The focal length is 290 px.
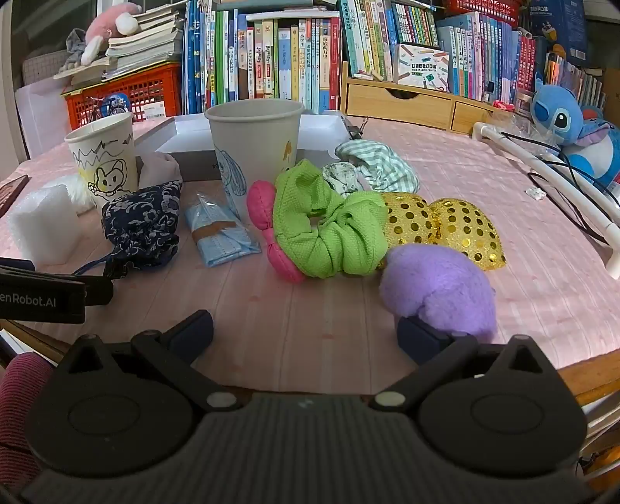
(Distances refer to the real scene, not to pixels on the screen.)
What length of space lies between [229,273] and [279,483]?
156mm

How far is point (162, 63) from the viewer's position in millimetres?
476

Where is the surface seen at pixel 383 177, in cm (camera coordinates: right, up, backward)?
(6.4, 5.8, -23.2)

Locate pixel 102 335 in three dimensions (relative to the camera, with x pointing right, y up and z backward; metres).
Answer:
(-0.122, -0.053, -0.135)

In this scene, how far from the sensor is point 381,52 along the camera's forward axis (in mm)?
537

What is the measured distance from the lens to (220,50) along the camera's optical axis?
519 millimetres

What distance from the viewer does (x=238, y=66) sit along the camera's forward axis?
1.791 feet

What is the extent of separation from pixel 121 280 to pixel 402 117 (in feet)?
1.940

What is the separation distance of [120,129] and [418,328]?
272 millimetres

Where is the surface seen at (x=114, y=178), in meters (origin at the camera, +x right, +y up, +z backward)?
(-0.180, 0.064, -0.223)

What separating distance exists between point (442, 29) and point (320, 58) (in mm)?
302

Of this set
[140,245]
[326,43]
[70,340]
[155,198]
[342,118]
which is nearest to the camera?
[70,340]

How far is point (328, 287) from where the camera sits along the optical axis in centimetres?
17.7

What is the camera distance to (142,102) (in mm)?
544

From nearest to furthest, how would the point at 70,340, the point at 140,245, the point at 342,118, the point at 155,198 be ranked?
the point at 70,340 → the point at 140,245 → the point at 155,198 → the point at 342,118

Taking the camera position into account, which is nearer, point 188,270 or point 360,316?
point 360,316

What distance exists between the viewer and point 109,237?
0.179 m

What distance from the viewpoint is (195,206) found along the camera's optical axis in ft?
0.735

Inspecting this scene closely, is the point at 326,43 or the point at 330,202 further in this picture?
the point at 326,43

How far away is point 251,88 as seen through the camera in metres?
0.581

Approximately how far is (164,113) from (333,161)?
0.506 metres

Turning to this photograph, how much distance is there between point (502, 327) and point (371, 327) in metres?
0.089

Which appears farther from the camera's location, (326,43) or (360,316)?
(326,43)
